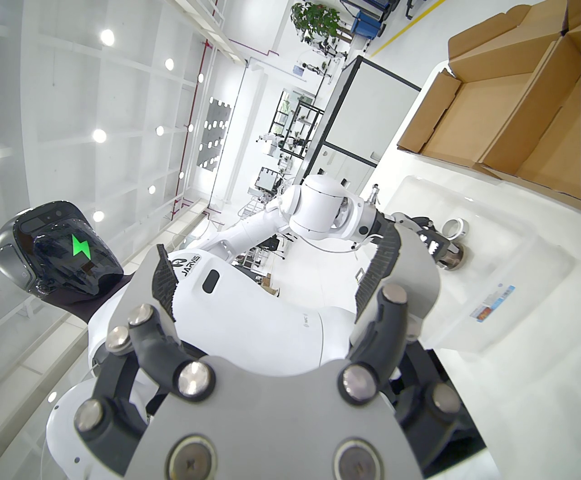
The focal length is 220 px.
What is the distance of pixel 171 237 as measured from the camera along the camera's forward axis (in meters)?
6.267

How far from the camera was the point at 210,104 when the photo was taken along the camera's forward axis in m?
5.954

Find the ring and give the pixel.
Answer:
(454,226)

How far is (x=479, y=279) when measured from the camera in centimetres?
32.7

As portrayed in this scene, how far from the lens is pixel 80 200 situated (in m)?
3.730

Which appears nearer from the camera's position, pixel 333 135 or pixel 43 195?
pixel 333 135

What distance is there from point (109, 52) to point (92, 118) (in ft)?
3.458

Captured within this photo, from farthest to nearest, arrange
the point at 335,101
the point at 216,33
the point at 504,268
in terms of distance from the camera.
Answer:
the point at 216,33 → the point at 335,101 → the point at 504,268

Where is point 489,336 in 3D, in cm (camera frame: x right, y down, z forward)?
(29.2, 14.1, 27.6)

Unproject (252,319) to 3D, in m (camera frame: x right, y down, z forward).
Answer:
(-0.052, 0.169, 0.430)

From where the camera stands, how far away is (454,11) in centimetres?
180.8

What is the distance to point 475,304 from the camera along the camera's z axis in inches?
9.45

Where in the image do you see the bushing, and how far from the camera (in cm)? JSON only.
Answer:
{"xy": [452, 262], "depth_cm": 36.8}

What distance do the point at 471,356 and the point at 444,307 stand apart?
0.283 ft

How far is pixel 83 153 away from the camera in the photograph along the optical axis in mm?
3452

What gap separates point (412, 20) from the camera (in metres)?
2.638

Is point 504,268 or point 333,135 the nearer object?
point 504,268

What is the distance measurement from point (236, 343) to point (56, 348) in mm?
5273

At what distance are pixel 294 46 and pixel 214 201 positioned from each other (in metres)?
4.724
